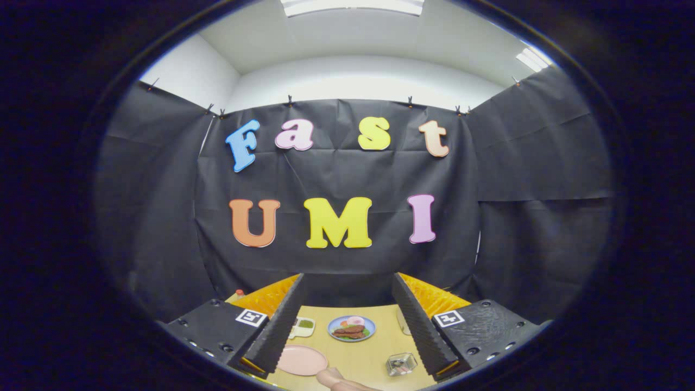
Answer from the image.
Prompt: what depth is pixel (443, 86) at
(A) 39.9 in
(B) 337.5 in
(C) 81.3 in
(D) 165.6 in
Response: (A) 39.9 in

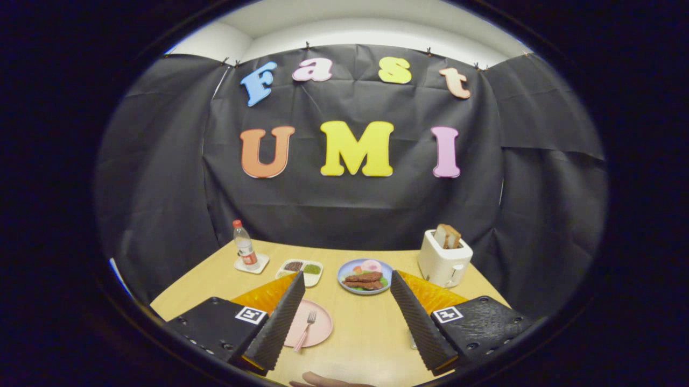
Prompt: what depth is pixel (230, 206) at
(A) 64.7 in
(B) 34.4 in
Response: (B) 34.4 in

